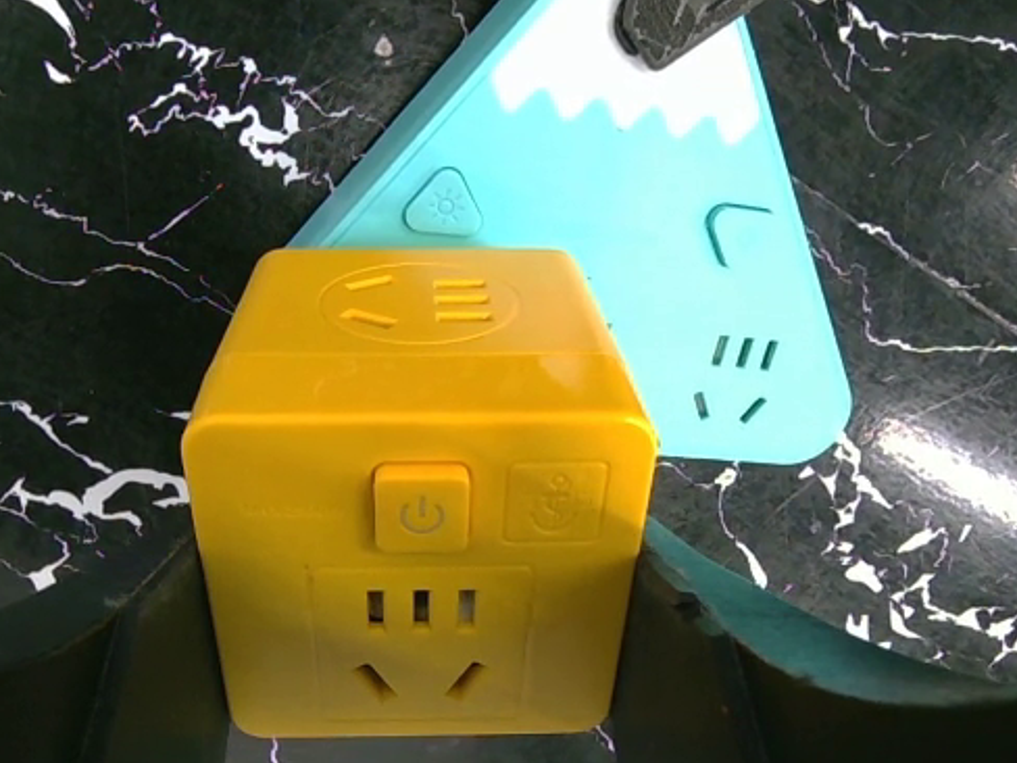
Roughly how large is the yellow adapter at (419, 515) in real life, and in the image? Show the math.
True size: about 7.8 cm
Edges: (419, 251), (419, 732)
Apparent size = 732 - 251 = 481 px
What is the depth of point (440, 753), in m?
0.241
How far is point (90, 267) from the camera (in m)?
0.195
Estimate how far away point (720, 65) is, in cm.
16.0
